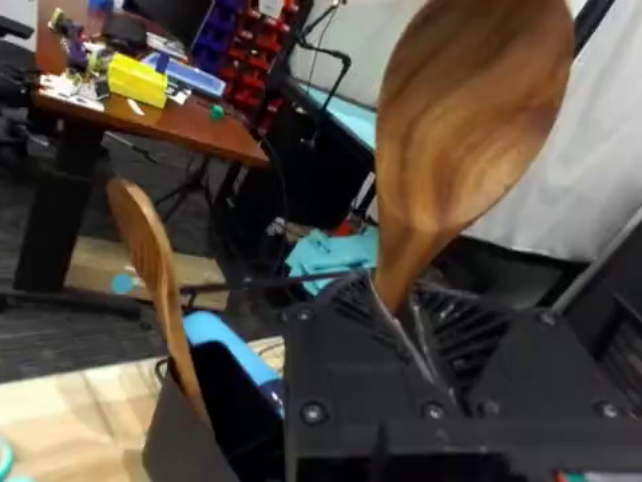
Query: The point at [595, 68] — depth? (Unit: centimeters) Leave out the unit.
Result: 152
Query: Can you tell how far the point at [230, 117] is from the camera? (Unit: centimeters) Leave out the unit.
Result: 173
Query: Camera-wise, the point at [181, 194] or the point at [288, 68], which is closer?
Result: point at [181, 194]
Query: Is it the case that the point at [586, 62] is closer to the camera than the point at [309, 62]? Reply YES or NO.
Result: YES
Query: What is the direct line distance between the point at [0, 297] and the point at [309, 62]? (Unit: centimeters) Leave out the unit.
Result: 183
